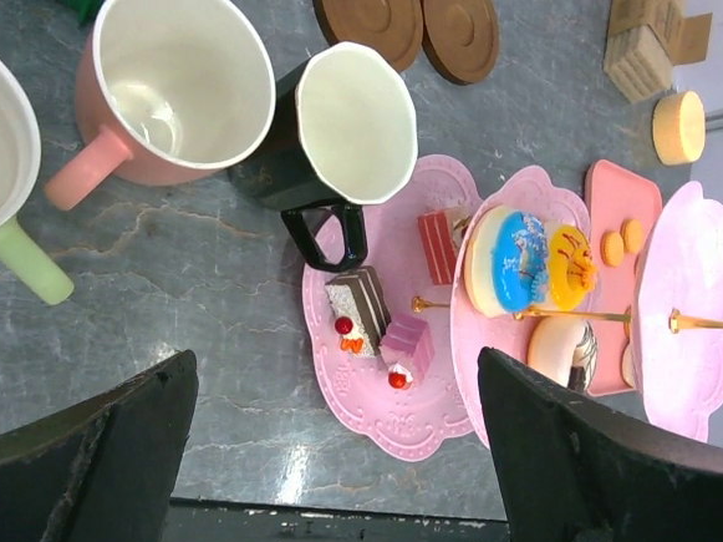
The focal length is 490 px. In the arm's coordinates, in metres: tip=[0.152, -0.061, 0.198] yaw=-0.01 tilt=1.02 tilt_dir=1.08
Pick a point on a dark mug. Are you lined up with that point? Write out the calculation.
Dark mug: pixel (339, 148)
Going straight down, the gripper lands at: (151, 329)
Offset right in the image ≈ 0.102 m
Offset up in the image ≈ 0.116 m
Image right, in the arm's axes = (cos(yaw), sin(yaw)) = (cos(-0.01), sin(-0.01)) = (1.000, -0.010)
Image up, in the arm's axes = (-sin(yaw), cos(yaw)) = (0.010, 1.000)
Move = offset right × image right + offset up × image up = 0.102 × (1.000, -0.010) + 0.116 × (0.010, 1.000) = (0.103, 0.115) m
Goal = tip + move = (0.152, -0.061) + (0.103, 0.115) = (0.255, 0.054) m
Length of the move = √(0.103² + 0.115²) = 0.154 m
Lined up (within 0.02 m)? 0.154 ≥ 0.02, so no
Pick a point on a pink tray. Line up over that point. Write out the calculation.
Pink tray: pixel (407, 423)
Going straight down, the gripper lands at: (151, 329)
Offset right in the image ≈ 0.215 m
Offset up in the image ≈ -0.090 m
Image right, in the arm's axes = (cos(yaw), sin(yaw)) = (cos(-0.01), sin(-0.01)) = (1.000, -0.010)
Image up, in the arm's axes = (-sin(yaw), cos(yaw)) = (0.010, 1.000)
Move = offset right × image right + offset up × image up = 0.215 × (1.000, -0.010) + (-0.090) × (0.010, 1.000) = (0.214, -0.092) m
Goal = tip + move = (0.152, -0.061) + (0.214, -0.092) = (0.366, -0.153) m
Length of the move = √(0.214² + (-0.092)²) = 0.233 m
Lined up to begin with (within 0.02 m)? 0.233 ≥ 0.02, so no
